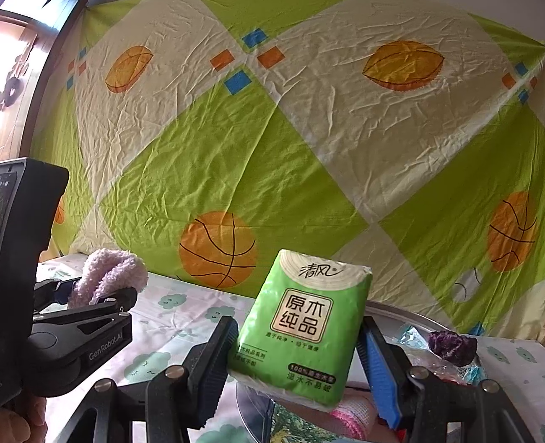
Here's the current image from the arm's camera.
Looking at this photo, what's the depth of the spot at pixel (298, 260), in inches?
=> The camera is 4.8in from the spot at pixel (298, 260).
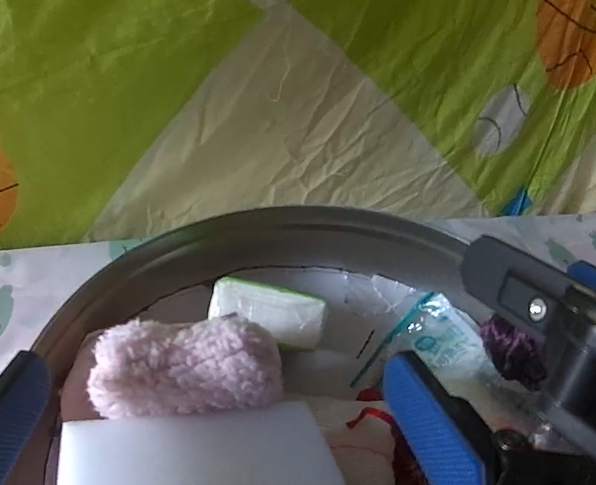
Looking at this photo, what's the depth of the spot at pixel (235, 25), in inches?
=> The camera is 8.3in from the spot at pixel (235, 25).
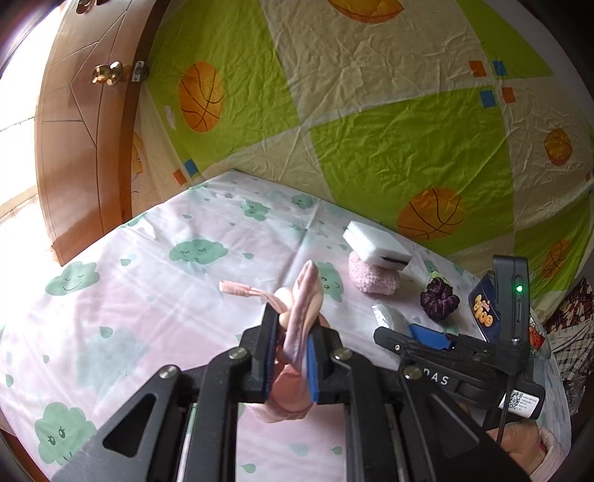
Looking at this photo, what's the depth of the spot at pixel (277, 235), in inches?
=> The camera is 12.4in from the spot at pixel (277, 235).
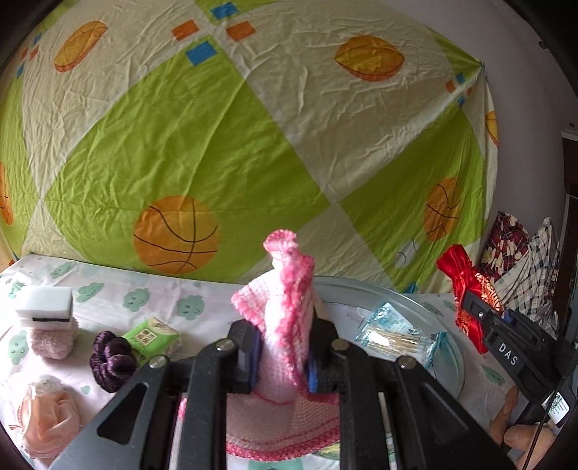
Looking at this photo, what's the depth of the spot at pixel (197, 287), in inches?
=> The camera is 14.0in from the spot at pixel (197, 287).
